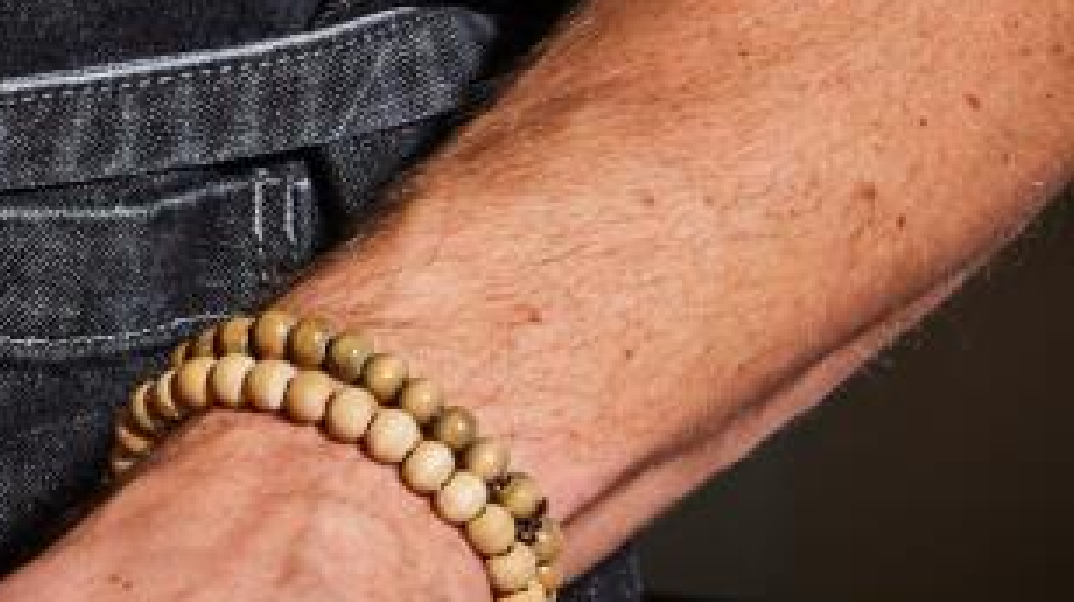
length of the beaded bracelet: 7.0 cm
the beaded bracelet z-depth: 115.2 cm
